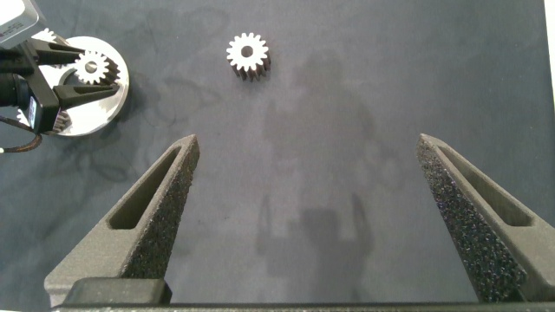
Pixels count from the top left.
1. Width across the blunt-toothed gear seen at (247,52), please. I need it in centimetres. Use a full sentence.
The breadth of the blunt-toothed gear seen at (247,52) is about 4.8 centimeters.
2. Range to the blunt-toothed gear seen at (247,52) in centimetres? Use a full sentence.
The blunt-toothed gear seen at (247,52) is at a depth of 34.3 centimeters.
